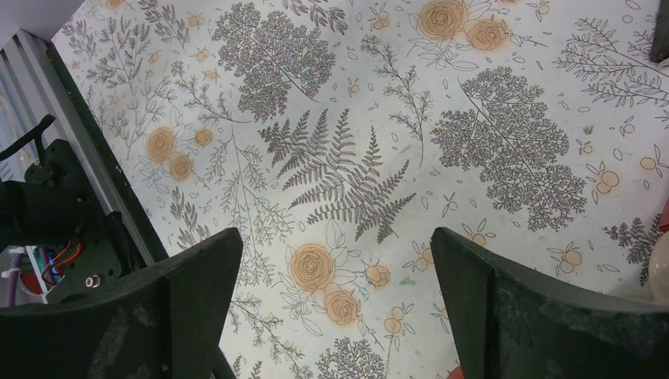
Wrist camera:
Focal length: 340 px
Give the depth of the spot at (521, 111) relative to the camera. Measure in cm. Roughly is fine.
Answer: Approximately 26 cm.
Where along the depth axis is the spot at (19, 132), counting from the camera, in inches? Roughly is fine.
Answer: Roughly 17 in.
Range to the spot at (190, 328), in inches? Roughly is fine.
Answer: That's 4 in.
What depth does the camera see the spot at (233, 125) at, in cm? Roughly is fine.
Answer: The camera is 34 cm from the spot at (233, 125).
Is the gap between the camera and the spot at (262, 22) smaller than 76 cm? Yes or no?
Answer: yes
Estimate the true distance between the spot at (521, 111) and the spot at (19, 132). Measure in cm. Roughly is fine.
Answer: About 58 cm apart.
